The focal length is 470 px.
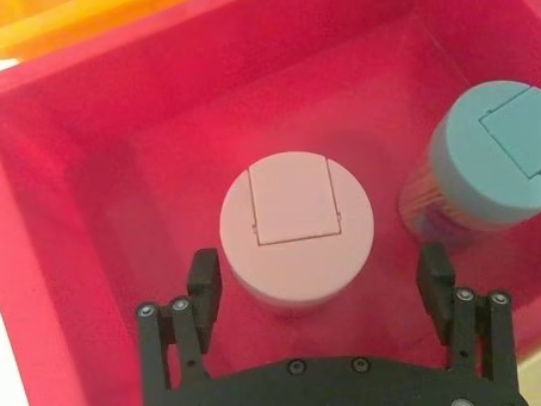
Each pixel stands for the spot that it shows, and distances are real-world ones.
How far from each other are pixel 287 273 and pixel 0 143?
12.0 centimetres

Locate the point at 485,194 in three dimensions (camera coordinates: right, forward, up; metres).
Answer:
(0.071, 0.149, 0.003)

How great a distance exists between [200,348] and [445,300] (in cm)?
7.8

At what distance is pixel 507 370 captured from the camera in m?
0.126

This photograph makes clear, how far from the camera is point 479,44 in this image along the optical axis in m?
0.227

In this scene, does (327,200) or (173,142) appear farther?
(173,142)

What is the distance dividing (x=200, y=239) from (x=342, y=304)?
0.074 m

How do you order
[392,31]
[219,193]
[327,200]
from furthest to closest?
[392,31]
[219,193]
[327,200]

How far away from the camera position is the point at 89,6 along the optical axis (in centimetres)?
19.3

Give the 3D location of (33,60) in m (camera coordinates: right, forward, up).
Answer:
(-0.092, 0.185, 0.056)

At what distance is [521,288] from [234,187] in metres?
0.150

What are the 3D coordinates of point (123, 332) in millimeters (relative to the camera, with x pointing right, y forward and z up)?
(-63, 210, -56)

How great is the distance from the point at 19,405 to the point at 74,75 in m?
0.143

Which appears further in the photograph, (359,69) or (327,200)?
(359,69)

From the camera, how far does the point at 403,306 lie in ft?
0.717

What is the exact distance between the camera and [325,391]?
4.38 inches

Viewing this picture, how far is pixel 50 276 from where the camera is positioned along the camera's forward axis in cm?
16.4

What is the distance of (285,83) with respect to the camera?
0.831 ft

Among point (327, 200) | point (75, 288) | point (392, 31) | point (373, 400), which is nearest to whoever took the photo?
point (373, 400)

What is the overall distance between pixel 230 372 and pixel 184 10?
0.517ft

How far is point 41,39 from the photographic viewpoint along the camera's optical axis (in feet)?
0.632

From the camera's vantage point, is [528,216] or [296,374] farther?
[528,216]

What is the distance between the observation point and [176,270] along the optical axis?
0.741 feet
